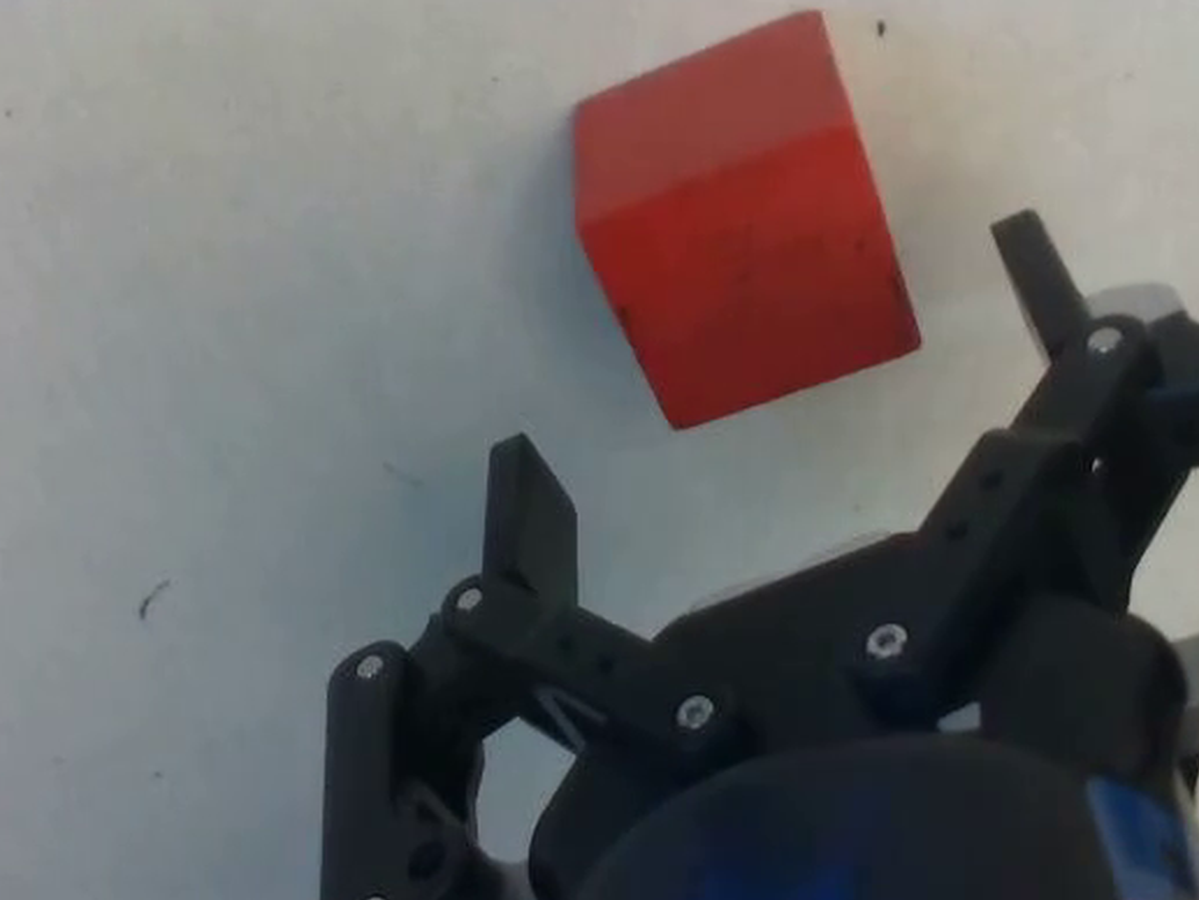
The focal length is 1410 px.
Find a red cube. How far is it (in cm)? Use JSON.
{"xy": [738, 214], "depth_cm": 24.0}
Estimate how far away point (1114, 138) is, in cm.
28.5
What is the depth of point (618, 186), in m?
0.25
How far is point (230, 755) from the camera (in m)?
0.40
